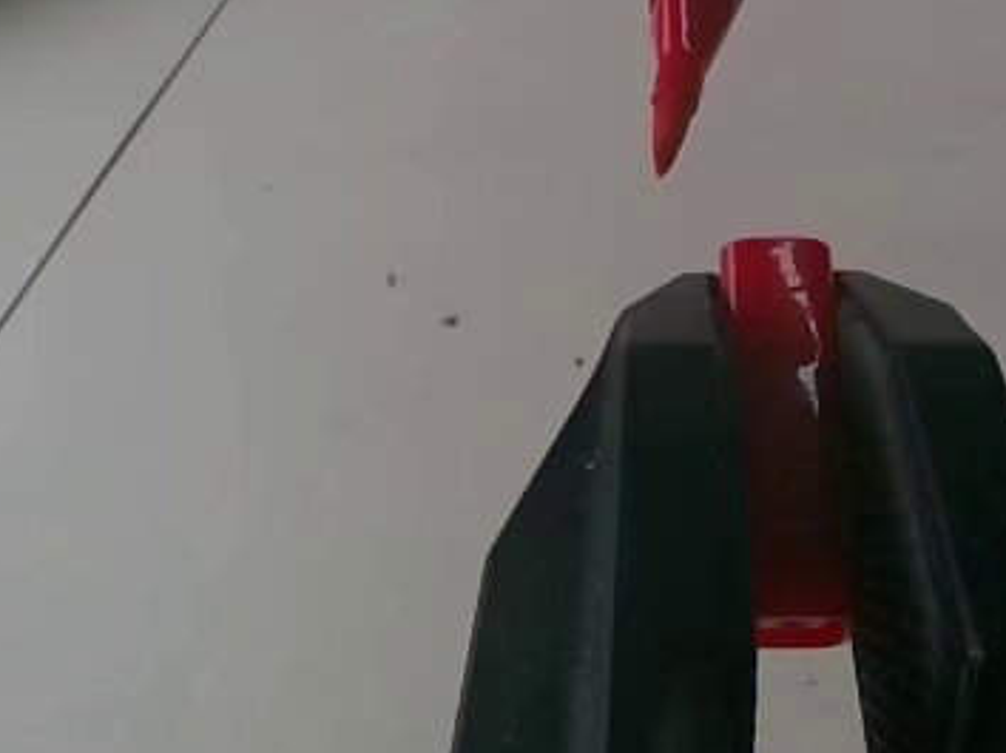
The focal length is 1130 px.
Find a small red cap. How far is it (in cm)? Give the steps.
Location: (780, 393)
Edges: (774, 238), (814, 645)
Apparent size = √((814 − 774)² + (645 − 238)²) = 409 px
Real size ≈ 3.3 cm
Depth = focal length × real size ÷ apparent size = 1130 × 3.3 ÷ 409 = 9.1 cm
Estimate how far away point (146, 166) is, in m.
0.277
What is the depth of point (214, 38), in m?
0.314
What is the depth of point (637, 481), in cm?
6.7
